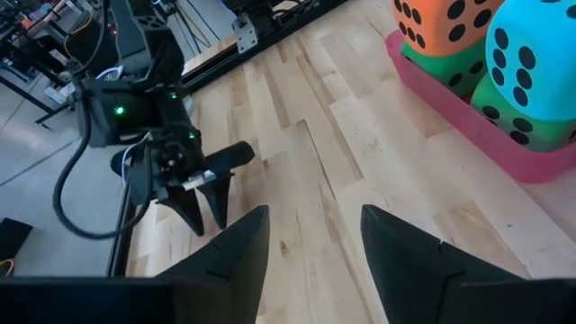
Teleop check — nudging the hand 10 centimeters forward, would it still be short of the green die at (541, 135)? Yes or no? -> yes
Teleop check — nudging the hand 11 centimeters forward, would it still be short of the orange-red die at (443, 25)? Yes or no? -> yes
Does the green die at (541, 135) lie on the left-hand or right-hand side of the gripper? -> That's right.
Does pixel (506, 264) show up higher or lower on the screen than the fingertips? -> Pixel (506, 264) is lower in the shot.
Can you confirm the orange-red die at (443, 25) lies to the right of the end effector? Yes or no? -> yes
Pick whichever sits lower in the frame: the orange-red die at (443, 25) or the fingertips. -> In the frame, the fingertips appear lower than the orange-red die at (443, 25).
